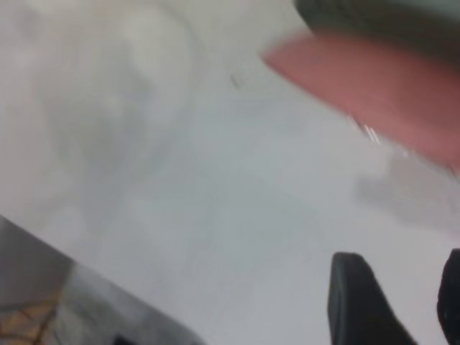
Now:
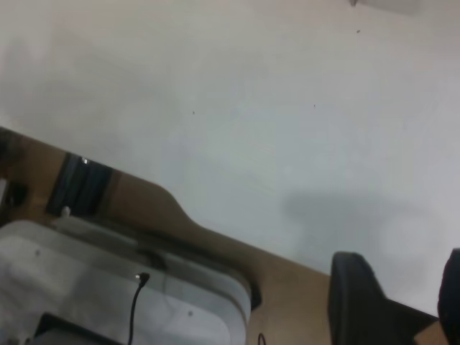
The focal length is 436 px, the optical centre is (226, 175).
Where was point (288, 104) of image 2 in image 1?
hidden
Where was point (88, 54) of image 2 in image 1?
[130, 181]
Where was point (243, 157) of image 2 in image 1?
[290, 324]
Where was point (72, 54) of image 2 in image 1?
[113, 178]
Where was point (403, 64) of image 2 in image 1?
out of view
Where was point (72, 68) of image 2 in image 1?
[114, 194]
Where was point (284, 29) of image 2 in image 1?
[354, 183]
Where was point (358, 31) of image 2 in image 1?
[457, 199]
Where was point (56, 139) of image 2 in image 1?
[97, 264]
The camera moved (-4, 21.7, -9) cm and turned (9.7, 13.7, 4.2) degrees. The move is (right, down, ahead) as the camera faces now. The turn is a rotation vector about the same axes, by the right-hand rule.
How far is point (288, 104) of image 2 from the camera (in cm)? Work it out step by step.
Same point in image 1: hidden, so can't triangulate
Estimated depth ≈ 45.7 cm
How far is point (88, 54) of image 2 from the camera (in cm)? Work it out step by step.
Same point in image 1: (130, 181)
Lens distortion: small
Without the rotation = (130, 181) rotated by (-9.7, -13.7, -4.2) degrees = (13, 272)
Disparity in y = 272 − 54 = 218 px
Pixels from centre = 272 − 175 = 97 px
Depth = (focal length × move down − pixels from centre × move ahead) / disparity = (436 × 21.7 − 97 × (-9)) / 218 = (9461.2 − (-873)) / 218 = 10334.2 / 218 = 47.4 cm
